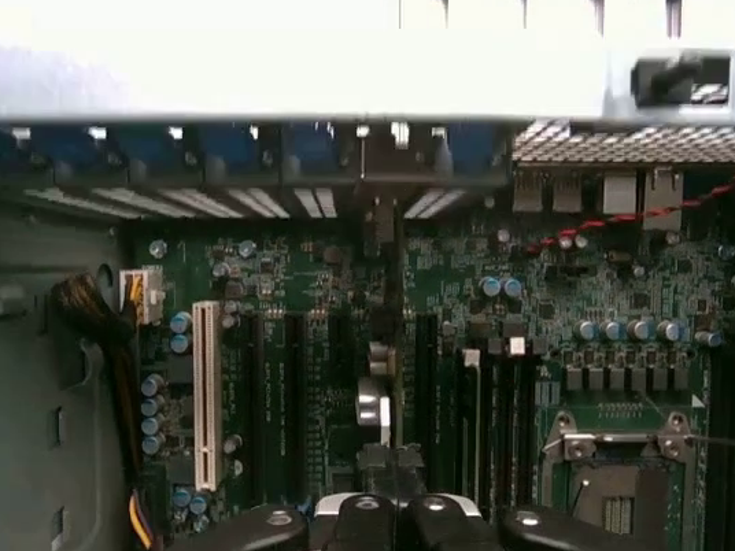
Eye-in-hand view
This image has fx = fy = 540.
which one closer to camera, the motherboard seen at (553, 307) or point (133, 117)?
point (133, 117)
